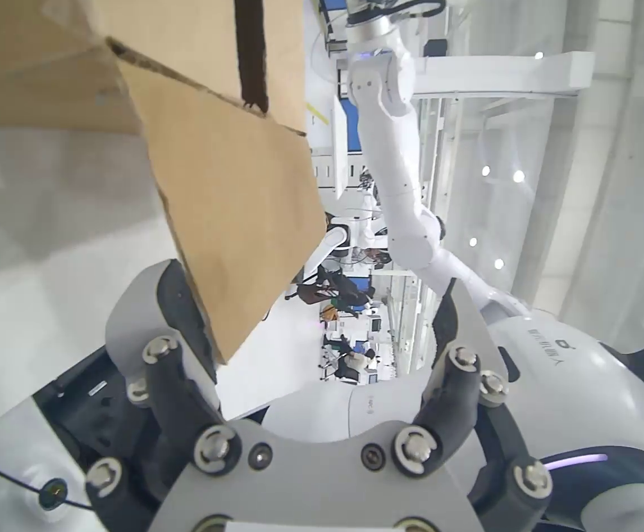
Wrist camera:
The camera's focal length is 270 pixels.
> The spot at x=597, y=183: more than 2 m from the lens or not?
Yep.
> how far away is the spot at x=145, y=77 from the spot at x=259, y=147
0.102 m.
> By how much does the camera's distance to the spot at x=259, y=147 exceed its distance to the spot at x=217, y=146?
0.054 m.
